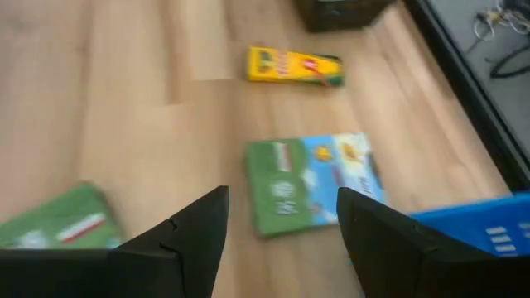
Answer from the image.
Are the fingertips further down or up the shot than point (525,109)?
Down.
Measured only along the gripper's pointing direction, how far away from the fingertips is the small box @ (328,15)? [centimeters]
22.5 cm.
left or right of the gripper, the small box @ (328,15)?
Right.
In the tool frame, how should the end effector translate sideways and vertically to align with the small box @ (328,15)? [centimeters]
Right: 6.0 cm and up: 9.1 cm.
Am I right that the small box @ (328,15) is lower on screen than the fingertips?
No.
